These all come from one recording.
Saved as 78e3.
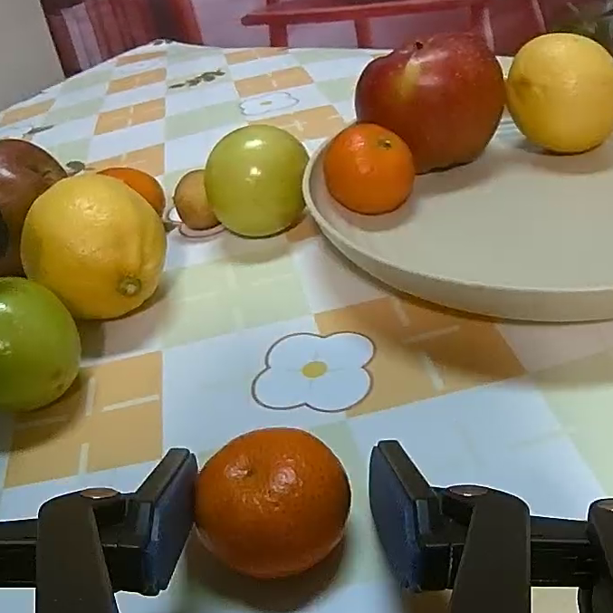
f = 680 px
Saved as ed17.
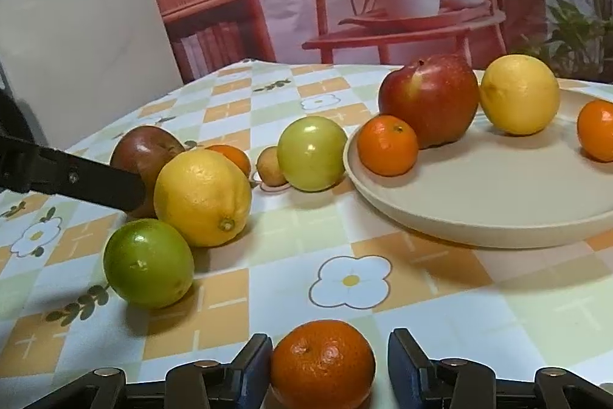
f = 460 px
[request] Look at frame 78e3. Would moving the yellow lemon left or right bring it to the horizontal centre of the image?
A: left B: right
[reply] B: right
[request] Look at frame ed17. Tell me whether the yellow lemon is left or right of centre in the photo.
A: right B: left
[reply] B: left
